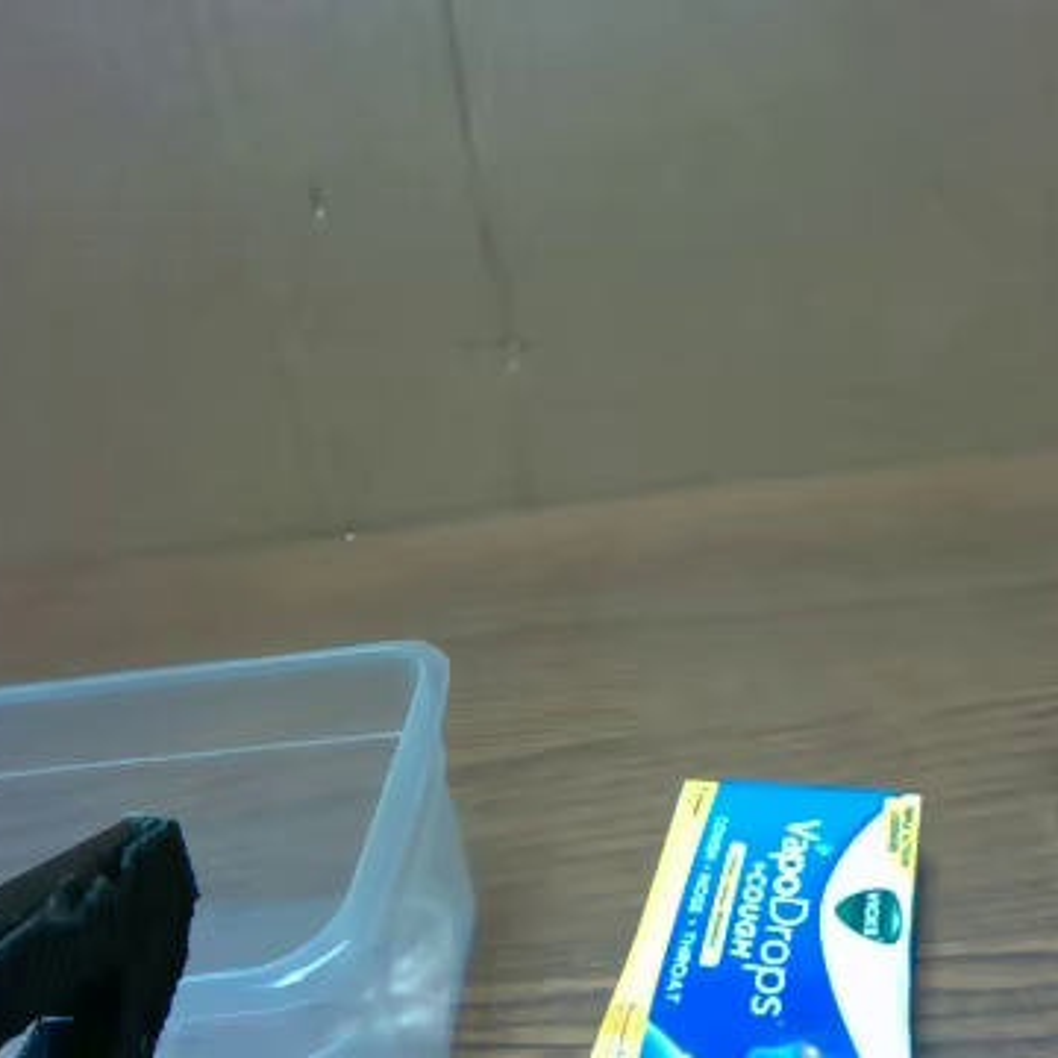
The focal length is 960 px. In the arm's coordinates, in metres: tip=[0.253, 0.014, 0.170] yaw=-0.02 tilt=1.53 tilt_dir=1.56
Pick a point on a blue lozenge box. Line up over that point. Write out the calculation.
Blue lozenge box: at (765, 974)
Going straight down, the gripper lands: below the picture
Offset right in the picture ≈ 0.014 m
Offset up in the picture ≈ 0.106 m
Picture right, in the arm's axes = (cos(yaw), sin(yaw)) = (cos(-0.02), sin(-0.02)) = (1.000, -0.020)
Picture up, in the arm's axes = (-sin(yaw), cos(yaw)) = (0.020, 1.000)
Move = offset right · picture right + offset up · picture up = 0.014 · (1.000, -0.020) + 0.106 · (0.020, 1.000) = (0.016, 0.106) m
New position = tip + move = (0.253, 0.014) + (0.016, 0.106) = (0.269, 0.120) m
Length of the move = √(0.016² + 0.106²) = 0.107 m
Already lined up (within 0.02 m)? 0.107 ≥ 0.02, so no
